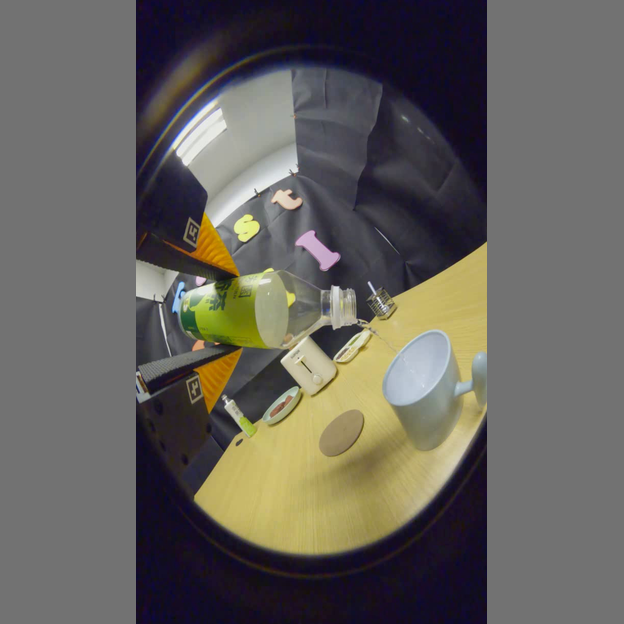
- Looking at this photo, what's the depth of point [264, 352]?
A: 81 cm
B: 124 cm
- A
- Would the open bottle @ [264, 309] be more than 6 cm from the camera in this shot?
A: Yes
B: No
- A
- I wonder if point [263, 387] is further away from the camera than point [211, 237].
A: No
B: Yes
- B
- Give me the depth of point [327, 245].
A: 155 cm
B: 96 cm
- B
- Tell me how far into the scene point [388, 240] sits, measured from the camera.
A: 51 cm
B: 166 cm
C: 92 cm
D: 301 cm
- C
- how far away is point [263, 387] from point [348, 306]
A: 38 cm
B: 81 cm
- B
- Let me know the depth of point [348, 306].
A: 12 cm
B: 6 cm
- A
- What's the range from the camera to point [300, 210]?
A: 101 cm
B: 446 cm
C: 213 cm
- A
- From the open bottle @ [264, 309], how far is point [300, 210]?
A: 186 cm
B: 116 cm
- B
